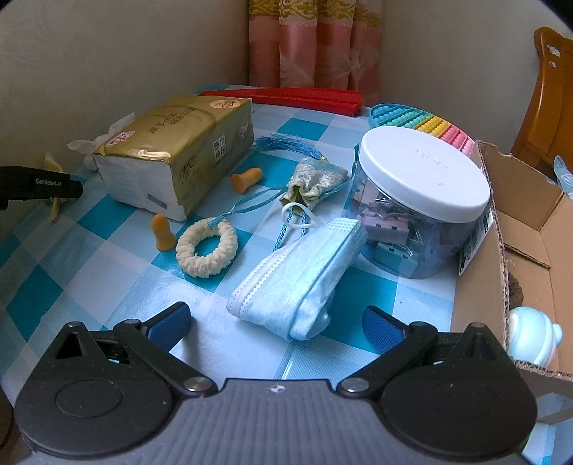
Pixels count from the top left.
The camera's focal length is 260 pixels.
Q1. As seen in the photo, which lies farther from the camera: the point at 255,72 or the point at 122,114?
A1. point at 255,72

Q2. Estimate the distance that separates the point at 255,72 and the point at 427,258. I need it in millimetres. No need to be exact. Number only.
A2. 611

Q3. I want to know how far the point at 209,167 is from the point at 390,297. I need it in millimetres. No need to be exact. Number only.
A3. 173

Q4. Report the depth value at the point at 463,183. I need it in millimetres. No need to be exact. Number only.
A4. 138

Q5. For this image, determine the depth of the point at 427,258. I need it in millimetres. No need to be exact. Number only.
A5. 161

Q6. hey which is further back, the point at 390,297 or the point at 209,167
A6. point at 209,167

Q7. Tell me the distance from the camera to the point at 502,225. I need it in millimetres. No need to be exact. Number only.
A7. 207

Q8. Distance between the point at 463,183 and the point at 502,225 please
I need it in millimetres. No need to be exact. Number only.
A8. 139

